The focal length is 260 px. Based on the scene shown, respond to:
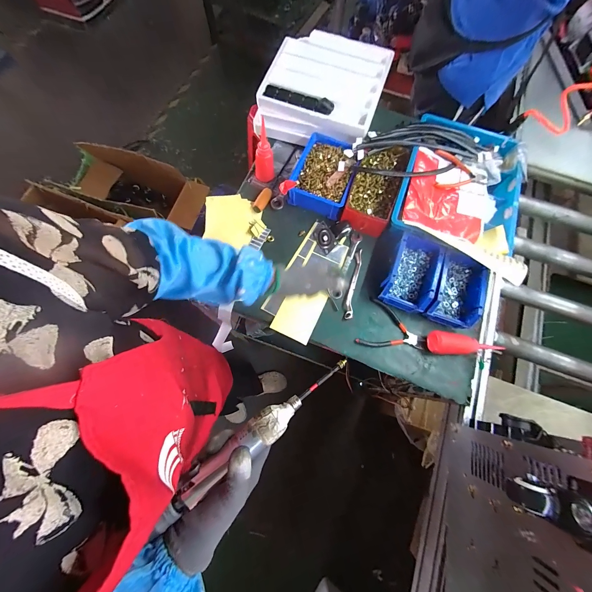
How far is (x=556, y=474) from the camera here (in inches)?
12.98

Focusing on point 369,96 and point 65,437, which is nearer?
point 65,437

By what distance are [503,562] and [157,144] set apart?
90.37 inches

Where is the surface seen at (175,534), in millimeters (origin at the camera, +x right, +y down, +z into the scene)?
(-140, 278, 300)

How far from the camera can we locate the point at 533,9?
0.598 meters

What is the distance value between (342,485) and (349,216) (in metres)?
1.482

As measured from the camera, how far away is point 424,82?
806mm

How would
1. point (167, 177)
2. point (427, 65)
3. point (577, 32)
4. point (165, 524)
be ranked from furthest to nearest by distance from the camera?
point (167, 177), point (577, 32), point (427, 65), point (165, 524)

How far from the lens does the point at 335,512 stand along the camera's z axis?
4.404 feet

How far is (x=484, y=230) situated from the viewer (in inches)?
25.45

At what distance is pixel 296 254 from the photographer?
65.2 cm

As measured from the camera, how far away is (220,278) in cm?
39.1

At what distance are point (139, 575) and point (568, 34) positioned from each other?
178.8 centimetres

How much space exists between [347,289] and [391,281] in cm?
10.2

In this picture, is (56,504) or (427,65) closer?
(56,504)

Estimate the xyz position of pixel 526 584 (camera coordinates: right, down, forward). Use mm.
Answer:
(312, 390, 349)

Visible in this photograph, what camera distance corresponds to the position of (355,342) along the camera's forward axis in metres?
0.589

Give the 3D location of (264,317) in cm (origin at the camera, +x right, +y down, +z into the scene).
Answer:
(-7.4, 4.9, 59.5)

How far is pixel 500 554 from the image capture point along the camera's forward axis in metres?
0.394

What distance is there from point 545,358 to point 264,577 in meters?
1.602

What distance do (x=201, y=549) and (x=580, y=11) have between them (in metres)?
1.754

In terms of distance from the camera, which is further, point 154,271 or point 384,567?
point 384,567

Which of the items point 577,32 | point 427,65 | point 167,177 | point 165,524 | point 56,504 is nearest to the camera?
point 56,504
